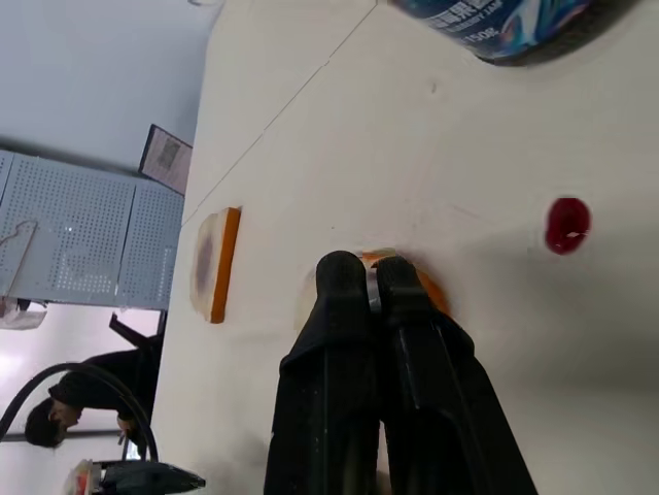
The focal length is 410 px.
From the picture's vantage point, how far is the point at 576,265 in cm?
10.4

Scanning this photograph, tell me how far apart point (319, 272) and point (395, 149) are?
11.1 centimetres

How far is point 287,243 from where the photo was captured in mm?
270

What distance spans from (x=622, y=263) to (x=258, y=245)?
0.26m

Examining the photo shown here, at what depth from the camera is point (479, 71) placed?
146 millimetres

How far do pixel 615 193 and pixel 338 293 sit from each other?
76mm

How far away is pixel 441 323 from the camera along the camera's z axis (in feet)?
0.23

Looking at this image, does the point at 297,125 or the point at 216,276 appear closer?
the point at 297,125

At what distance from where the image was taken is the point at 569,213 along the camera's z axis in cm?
10.8

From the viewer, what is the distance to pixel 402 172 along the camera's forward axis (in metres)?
0.17

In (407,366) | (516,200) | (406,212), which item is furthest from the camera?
(406,212)

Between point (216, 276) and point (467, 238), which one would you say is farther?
point (216, 276)

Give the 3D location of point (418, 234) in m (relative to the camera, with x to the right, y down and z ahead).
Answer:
(0.036, -0.005, 0.159)

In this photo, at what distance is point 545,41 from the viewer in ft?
0.38

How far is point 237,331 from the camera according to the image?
33.6 centimetres

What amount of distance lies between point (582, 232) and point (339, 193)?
0.439 ft

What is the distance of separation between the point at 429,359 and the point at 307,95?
25.6 cm

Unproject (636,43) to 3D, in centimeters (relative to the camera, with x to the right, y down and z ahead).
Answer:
(7.8, -5.1, 10.1)

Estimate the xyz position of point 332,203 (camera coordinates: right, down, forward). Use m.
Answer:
(0.003, -0.024, 0.227)

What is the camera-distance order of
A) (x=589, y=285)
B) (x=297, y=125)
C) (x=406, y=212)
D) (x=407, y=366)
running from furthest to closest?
(x=297, y=125), (x=406, y=212), (x=589, y=285), (x=407, y=366)

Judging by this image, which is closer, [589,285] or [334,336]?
[334,336]

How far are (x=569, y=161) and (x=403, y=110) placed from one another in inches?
3.43

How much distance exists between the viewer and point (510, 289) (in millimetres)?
120
